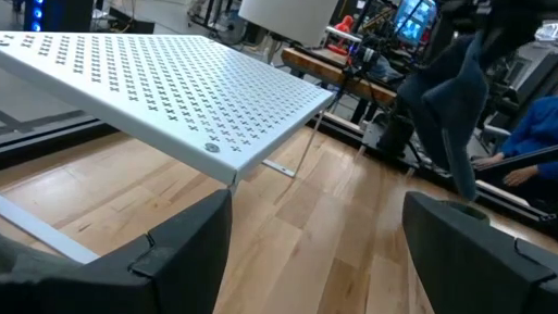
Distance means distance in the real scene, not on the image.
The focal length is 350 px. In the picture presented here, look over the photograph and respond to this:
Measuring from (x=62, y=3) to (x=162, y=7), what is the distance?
1361 millimetres

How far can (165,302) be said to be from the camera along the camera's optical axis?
0.063 meters

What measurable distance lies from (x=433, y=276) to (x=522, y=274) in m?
0.031

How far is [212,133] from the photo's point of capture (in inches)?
9.45

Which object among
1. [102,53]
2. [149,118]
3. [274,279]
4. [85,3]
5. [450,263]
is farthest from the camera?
[85,3]

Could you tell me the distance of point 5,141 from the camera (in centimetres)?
35.5

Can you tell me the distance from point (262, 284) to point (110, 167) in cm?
22.3

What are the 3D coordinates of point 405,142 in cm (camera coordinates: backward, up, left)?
(-76.3, 3.1, -27.6)

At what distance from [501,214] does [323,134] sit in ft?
1.364

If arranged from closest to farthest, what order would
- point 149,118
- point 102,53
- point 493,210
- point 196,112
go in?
point 149,118 < point 196,112 < point 102,53 < point 493,210

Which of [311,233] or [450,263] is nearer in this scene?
[450,263]

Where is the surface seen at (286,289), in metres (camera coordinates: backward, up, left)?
(-0.338, -0.127, -0.008)

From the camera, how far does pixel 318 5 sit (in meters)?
0.597

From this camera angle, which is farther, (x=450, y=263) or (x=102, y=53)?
(x=102, y=53)

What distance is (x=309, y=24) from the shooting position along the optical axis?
1.987 ft

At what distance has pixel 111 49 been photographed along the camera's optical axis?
0.326m

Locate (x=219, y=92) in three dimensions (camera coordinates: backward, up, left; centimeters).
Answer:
(-32.4, 5.9, 5.5)

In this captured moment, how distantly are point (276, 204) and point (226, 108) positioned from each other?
0.202m

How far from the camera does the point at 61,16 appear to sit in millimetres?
3000

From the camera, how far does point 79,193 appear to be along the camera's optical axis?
0.355 meters

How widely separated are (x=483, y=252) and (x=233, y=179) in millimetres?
155

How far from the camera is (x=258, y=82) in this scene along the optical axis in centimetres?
40.8

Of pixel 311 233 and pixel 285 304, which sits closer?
pixel 285 304
